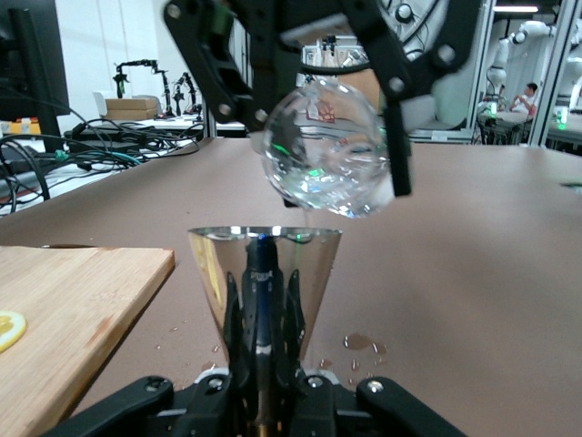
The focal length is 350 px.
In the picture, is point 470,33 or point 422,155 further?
point 422,155

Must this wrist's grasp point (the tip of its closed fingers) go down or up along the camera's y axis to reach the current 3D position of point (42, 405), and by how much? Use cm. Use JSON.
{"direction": "down", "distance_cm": 3.1}

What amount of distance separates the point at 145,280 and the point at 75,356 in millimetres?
92

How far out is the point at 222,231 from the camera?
10.3cm

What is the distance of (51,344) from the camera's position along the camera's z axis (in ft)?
0.720

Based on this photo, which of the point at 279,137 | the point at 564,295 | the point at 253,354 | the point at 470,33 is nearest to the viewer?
the point at 253,354

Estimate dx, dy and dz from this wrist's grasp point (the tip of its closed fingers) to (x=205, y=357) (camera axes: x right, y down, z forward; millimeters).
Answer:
(-49, 28, 70)

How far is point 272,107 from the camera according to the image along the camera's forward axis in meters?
0.191

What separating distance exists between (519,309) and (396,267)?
0.112 metres

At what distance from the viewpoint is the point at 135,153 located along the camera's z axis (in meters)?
0.947

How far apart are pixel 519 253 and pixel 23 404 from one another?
45.3 centimetres

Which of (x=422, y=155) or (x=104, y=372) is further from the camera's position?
(x=422, y=155)

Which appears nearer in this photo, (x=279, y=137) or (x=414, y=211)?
(x=279, y=137)

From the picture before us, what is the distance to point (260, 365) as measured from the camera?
0.099 meters

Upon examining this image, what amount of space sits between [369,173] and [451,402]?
5.56 inches

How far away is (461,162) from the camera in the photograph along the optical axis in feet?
3.042

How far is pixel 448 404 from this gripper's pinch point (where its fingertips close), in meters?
0.114

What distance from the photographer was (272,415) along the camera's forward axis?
0.099m

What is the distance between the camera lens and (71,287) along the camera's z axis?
0.284 m

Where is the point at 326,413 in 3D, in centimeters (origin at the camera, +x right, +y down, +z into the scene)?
(0.9, 5.2, 9.4)

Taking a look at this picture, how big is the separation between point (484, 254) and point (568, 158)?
2.799 feet

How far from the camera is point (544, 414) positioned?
0.196 meters

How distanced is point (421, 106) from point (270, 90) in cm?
7.7

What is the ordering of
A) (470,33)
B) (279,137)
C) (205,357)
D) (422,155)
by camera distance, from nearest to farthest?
(470,33), (279,137), (205,357), (422,155)

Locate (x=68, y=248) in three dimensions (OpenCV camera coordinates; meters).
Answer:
(-0.227, 0.027, 0.352)

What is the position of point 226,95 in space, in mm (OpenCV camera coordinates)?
(-36, -68, 187)

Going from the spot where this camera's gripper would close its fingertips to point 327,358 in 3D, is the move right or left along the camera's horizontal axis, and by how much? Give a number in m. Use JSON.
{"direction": "right", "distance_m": 0.033}
